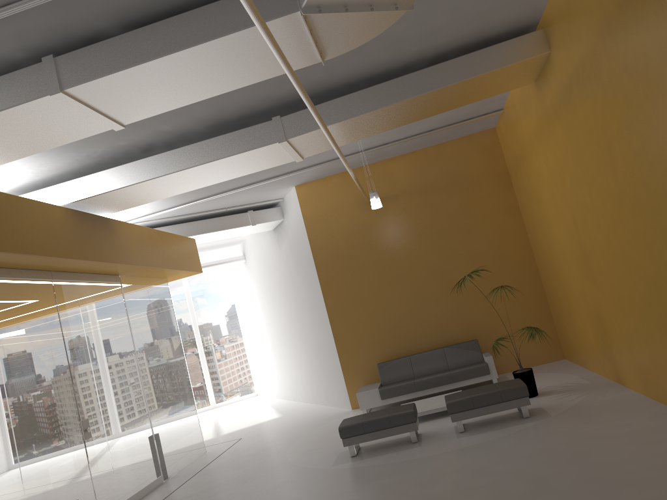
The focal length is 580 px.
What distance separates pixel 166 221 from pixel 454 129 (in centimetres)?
594

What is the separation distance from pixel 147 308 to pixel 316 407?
4.55 m

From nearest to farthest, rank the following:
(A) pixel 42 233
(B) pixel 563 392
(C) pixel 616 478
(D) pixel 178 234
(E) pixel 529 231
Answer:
(C) pixel 616 478, (A) pixel 42 233, (B) pixel 563 392, (E) pixel 529 231, (D) pixel 178 234

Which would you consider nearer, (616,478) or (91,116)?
(616,478)

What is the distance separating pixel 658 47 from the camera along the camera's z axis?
4.25 meters

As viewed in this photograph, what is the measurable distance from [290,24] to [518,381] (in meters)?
5.12

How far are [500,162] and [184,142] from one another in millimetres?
6107

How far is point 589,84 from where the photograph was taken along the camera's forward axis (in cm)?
578

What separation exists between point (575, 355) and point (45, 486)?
7.94 m

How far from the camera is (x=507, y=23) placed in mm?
6565

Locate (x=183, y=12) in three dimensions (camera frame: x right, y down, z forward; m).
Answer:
(-1.23, -1.96, 4.75)

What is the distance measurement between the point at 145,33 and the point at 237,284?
13797mm

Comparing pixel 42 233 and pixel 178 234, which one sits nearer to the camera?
pixel 42 233

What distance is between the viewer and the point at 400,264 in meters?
11.1

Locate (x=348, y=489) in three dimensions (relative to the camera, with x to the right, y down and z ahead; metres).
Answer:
(0.15, 2.51, 6.05)

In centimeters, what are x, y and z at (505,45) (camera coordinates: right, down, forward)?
(200, -238, 673)

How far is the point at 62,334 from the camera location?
7.42 m

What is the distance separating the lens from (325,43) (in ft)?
16.7

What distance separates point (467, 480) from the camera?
538cm

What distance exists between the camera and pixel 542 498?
452 cm

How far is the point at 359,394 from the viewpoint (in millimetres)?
9988

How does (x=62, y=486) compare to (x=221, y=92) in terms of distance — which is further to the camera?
(x=62, y=486)

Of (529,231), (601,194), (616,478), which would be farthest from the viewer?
(529,231)
